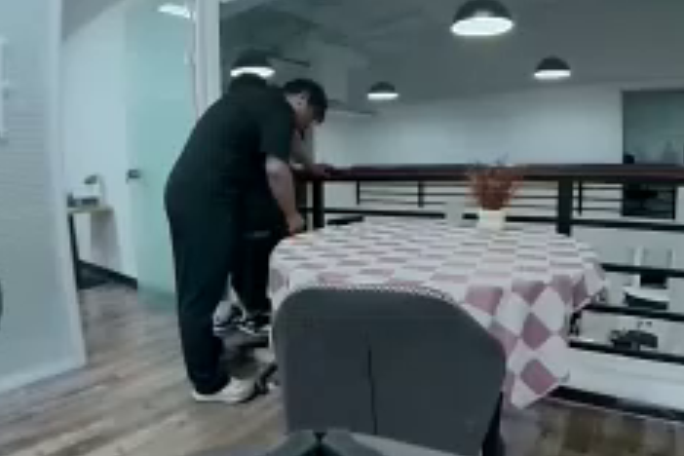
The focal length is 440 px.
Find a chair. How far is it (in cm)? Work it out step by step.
Pixel: (390, 363)
Edge pixels: (272, 348), (503, 384)
Apparent span = √((503 − 272)² + (384 − 348)²) = 234 px
True span ≈ 41.1 cm
Distance = focal length × true span / apparent span = 440 × 41.1 / 234 = 77.3 cm
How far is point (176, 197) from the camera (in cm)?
183.7
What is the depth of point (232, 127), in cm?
183.2
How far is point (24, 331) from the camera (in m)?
1.928
